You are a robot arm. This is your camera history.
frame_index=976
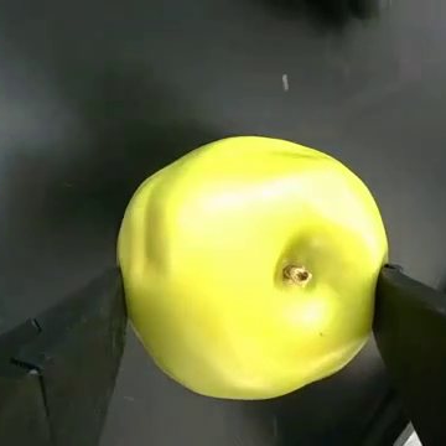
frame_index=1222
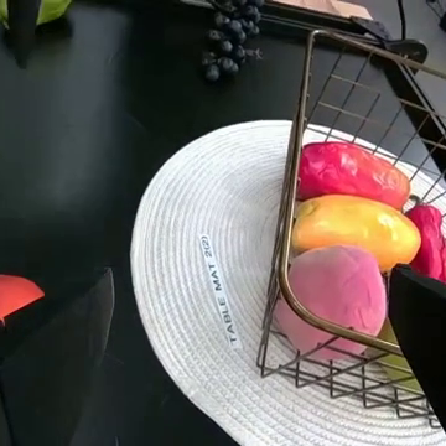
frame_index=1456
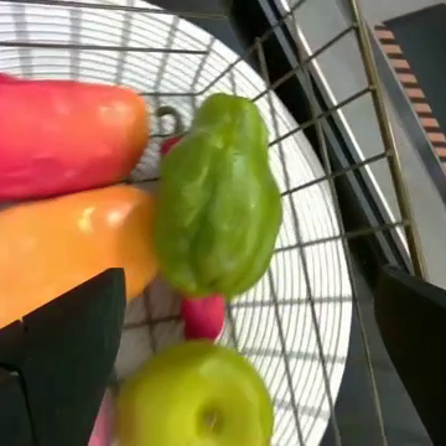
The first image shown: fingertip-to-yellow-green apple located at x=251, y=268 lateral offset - 0.3 centimeters left
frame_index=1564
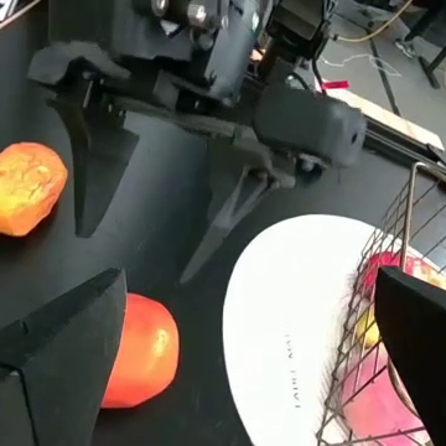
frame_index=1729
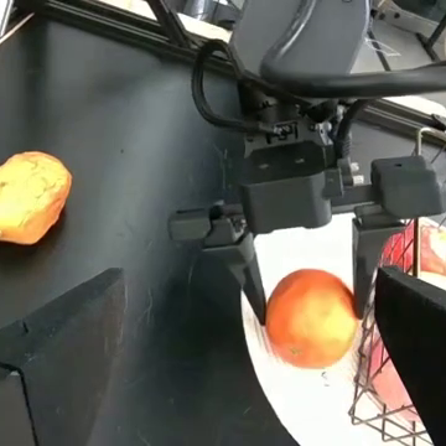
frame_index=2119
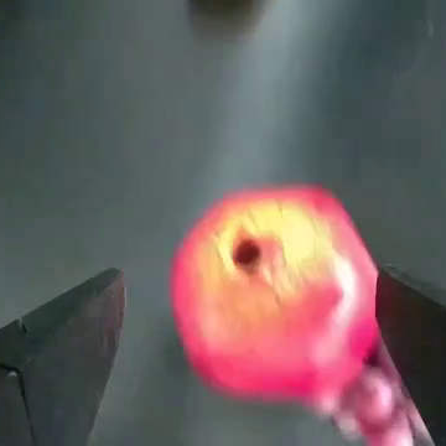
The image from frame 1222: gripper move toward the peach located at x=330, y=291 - 5.7 centimeters right; 7.3 centimeters down; 12.3 centimeters forward
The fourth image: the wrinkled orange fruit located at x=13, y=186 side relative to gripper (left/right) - left
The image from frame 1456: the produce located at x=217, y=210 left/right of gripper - left
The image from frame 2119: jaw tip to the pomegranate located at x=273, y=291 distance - 1.7 centimeters
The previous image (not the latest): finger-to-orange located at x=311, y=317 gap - 18.5 centimeters
